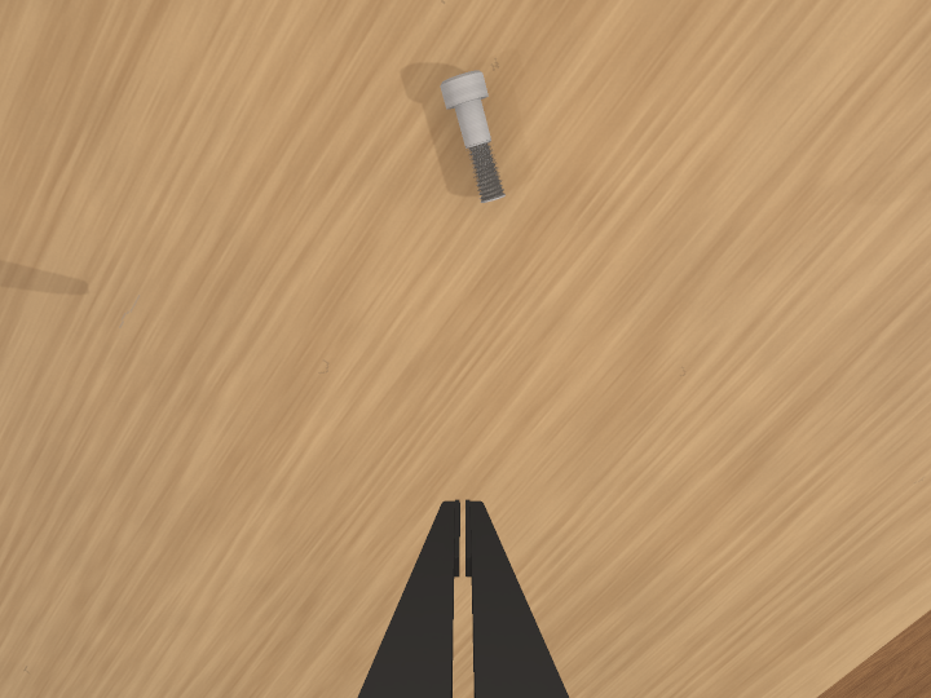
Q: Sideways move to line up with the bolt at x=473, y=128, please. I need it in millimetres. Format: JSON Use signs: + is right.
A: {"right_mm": 3}
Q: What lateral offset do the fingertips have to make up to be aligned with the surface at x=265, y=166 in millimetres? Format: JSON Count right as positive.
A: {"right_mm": -60}
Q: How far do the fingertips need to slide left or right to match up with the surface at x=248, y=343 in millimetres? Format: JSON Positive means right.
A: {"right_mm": -72}
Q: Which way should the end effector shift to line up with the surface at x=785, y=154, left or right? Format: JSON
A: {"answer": "right"}
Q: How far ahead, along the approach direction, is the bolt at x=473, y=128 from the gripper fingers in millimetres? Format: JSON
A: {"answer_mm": 78}
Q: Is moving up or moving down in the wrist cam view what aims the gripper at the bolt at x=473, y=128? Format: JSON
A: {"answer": "up"}
